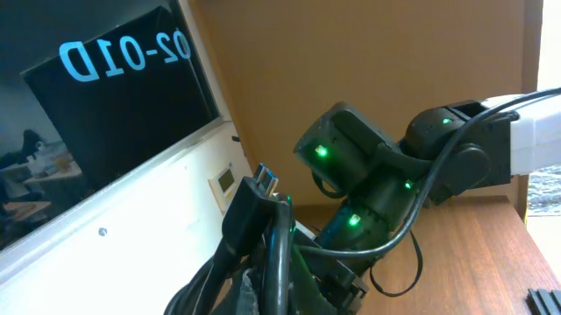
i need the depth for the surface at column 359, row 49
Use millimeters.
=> Approx. 788mm
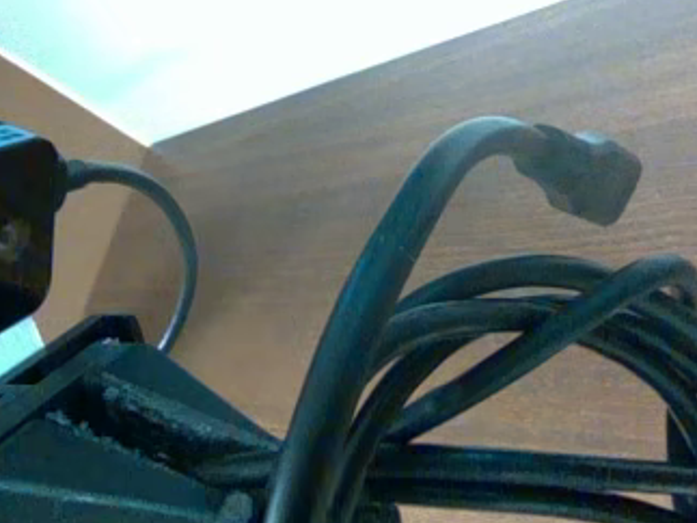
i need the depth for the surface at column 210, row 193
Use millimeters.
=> Approx. 904mm
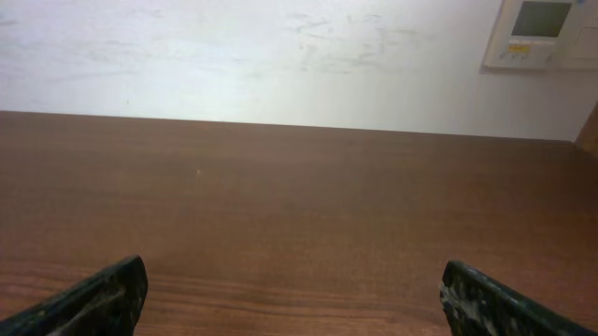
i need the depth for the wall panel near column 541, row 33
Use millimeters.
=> Approx. 515mm
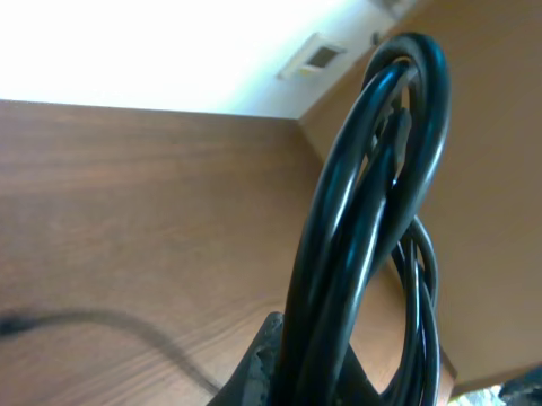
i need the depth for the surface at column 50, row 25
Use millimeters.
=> Approx. 467mm
